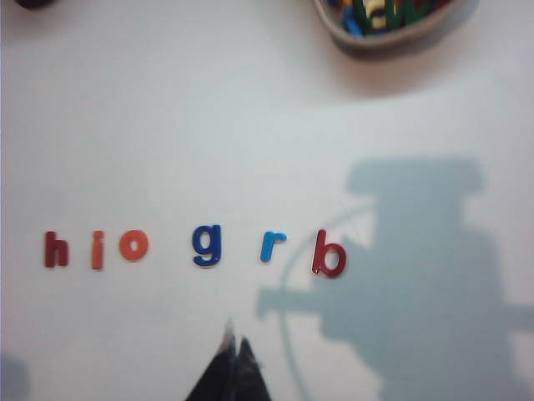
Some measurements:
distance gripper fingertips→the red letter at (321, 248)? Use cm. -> 18.6 cm
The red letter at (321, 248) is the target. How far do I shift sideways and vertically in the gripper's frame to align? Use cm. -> right 4.2 cm / down 9.3 cm
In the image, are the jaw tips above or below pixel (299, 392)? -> above
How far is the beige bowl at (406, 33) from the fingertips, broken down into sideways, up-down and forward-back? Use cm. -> right 9.2 cm / up 4.4 cm / forward 20.6 cm
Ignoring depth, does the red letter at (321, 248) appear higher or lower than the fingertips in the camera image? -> higher
